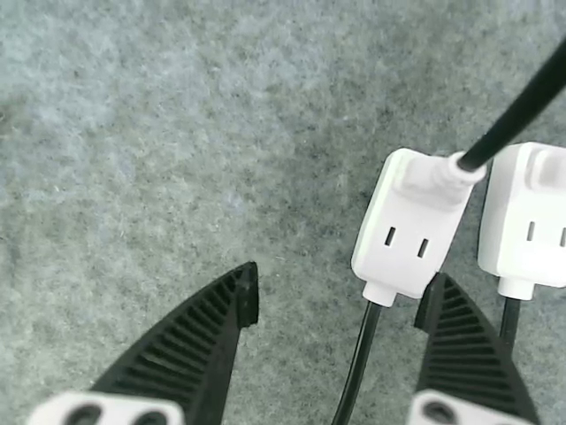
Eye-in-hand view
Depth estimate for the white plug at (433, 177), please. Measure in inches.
approximately 4.7 in
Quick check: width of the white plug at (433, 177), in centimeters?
approximately 3.1 cm
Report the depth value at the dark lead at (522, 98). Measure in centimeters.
approximately 7.3 cm
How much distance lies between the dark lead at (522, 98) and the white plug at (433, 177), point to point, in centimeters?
approximately 4.7 cm
